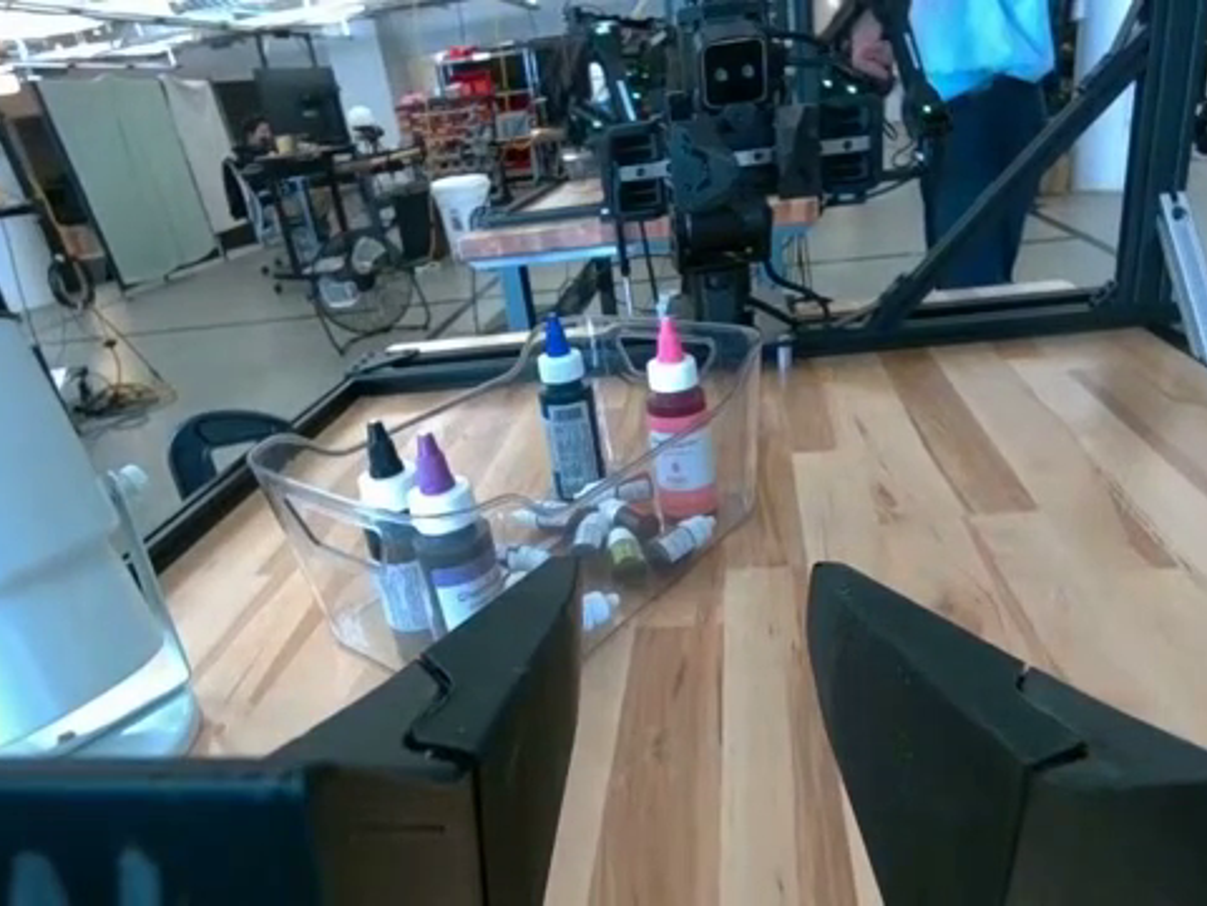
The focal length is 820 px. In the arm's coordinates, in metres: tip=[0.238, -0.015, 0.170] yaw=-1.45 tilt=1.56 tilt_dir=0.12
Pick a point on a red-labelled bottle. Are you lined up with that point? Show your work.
Red-labelled bottle: at (685, 464)
Going straight down, the gripper lands: below the image
Error right in the image ≈ 0.002 m
Error up in the image ≈ 0.321 m
Image right, in the arm's axes = (cos(yaw), sin(yaw)) = (cos(-1.45), sin(-1.45)) = (0.121, -0.993)
Image up, in the arm's axes = (-sin(yaw), cos(yaw)) = (0.993, 0.121)
Move = error right × image right + error up × image up = 0.002 × (0.121, -0.993) + 0.321 × (0.993, 0.121) = (0.319, 0.037) m
New position = tip + move = (0.238, -0.015) + (0.319, 0.037) = (0.557, 0.022) m
Distance to move = √(0.319² + 0.037²) = 0.321 m
Lined up (within 0.02 m)? 0.321 ≥ 0.02, so no
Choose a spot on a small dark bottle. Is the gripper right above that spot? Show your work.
Small dark bottle: at (562, 368)
Going straight down, the gripper lands: below the image
Error right in the image ≈ -0.066 m
Error up in the image ≈ 0.395 m
Image right, in the arm's axes = (cos(yaw), sin(yaw)) = (cos(-1.45), sin(-1.45)) = (0.121, -0.993)
Image up, in the arm's axes = (-sin(yaw), cos(yaw)) = (0.993, 0.121)
Move = error right × image right + error up × image up = -0.066 × (0.121, -0.993) + 0.395 × (0.993, 0.121) = (0.384, 0.113) m
New position = tip + move = (0.238, -0.015) + (0.384, 0.113) = (0.622, 0.098) m
Distance to move = √(0.384² + 0.113²) = 0.400 m
Lined up (within 0.02 m)? 0.400 ≥ 0.02, so no
